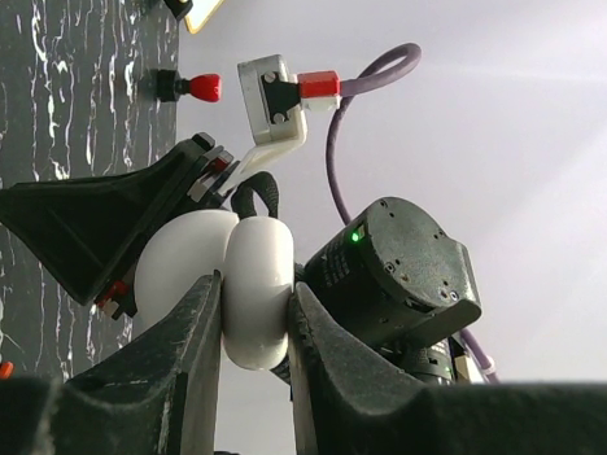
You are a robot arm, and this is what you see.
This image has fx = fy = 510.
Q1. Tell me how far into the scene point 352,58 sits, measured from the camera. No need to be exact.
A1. Around 30 inches.

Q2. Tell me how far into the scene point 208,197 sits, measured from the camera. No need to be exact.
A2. Around 9 inches.

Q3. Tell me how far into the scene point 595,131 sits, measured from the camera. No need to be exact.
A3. Around 31 inches.

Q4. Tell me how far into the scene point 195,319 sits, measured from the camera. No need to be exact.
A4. Around 4 inches.

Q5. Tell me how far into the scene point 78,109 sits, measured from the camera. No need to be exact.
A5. Around 15 inches.

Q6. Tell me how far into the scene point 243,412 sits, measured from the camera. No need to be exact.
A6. Around 34 inches.

